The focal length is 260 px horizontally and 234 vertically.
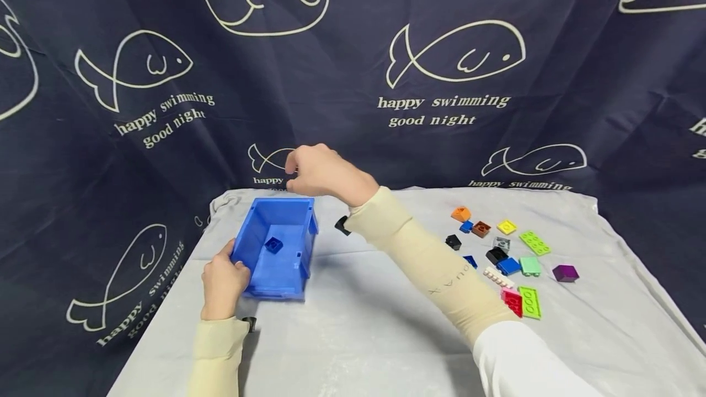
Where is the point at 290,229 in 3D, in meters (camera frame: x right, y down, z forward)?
(-0.147, 0.090, 0.678)

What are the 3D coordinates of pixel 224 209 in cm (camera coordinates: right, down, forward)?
(-36.1, 3.6, 76.6)

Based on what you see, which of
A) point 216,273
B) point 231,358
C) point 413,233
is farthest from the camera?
point 216,273

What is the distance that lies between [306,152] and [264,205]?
355 mm

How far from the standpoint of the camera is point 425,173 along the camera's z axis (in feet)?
2.43

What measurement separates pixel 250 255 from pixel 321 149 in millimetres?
385

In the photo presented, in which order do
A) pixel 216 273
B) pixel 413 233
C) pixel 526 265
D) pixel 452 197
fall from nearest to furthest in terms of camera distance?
1. pixel 413 233
2. pixel 216 273
3. pixel 526 265
4. pixel 452 197

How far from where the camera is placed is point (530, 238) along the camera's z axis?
0.61 meters

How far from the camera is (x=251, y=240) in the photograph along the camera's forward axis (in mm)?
621

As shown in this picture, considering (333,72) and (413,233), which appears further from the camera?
(333,72)

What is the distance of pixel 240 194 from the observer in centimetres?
81.2

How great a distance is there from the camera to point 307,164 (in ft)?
1.15

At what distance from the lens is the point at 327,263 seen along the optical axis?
0.61 meters

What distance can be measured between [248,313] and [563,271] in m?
0.67

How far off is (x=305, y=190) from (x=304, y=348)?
0.36 m

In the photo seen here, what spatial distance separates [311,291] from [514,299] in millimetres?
415

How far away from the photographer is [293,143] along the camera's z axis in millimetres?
643

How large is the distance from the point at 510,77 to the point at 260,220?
0.63 meters

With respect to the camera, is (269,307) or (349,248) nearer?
(269,307)

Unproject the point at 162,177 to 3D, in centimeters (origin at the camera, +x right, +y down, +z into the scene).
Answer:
(-43.0, -5.3, 60.5)

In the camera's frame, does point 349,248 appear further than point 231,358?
Yes

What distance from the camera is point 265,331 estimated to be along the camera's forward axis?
0.52 m

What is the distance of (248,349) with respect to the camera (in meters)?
0.50
